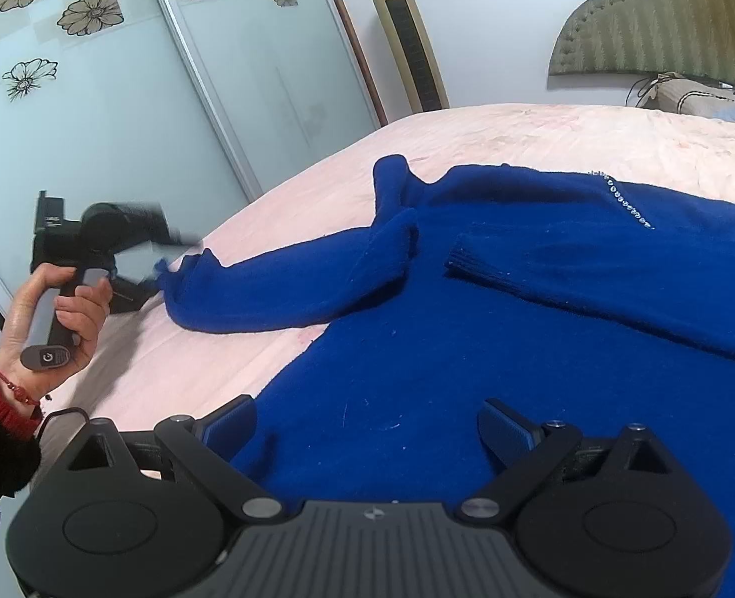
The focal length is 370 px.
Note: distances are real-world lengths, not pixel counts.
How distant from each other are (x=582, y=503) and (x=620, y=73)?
1447 millimetres

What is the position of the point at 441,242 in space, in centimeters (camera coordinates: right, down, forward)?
(5.6, -4.3, 27.8)

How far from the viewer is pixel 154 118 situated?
737 mm

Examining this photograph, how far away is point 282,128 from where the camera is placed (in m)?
1.061

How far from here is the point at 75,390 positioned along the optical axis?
0.298 metres

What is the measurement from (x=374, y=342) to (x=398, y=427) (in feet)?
0.204

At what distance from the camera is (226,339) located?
27.5cm

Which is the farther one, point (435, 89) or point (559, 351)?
point (435, 89)

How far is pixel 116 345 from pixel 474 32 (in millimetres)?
1430

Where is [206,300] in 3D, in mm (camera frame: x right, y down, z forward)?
(-149, 1, 324)

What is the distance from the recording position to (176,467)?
0.230 ft

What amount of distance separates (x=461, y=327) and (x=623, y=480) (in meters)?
0.147

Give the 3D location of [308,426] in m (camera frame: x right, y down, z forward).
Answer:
(-0.029, 0.063, 0.178)

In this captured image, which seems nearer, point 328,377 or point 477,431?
point 477,431

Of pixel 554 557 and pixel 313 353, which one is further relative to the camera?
pixel 313 353

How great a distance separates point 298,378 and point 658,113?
65.1 centimetres

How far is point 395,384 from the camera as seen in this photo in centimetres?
18.3

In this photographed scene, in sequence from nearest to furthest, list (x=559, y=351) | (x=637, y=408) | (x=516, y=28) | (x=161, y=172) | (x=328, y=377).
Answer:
(x=637, y=408) < (x=559, y=351) < (x=328, y=377) < (x=161, y=172) < (x=516, y=28)

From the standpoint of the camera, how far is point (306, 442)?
6.68 inches

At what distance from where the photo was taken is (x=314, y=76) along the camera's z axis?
115.0 centimetres

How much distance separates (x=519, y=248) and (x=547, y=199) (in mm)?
81

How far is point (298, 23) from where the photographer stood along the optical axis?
1.050m

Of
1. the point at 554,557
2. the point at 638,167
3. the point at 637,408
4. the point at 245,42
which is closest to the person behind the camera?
the point at 554,557
